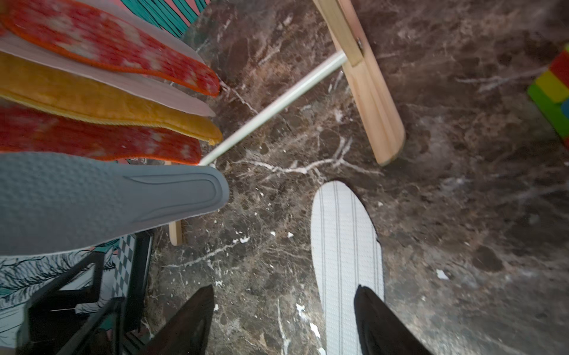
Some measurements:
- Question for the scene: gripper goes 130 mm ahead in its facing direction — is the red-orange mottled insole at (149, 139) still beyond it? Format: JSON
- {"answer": true}
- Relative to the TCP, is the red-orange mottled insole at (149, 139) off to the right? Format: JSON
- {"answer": false}
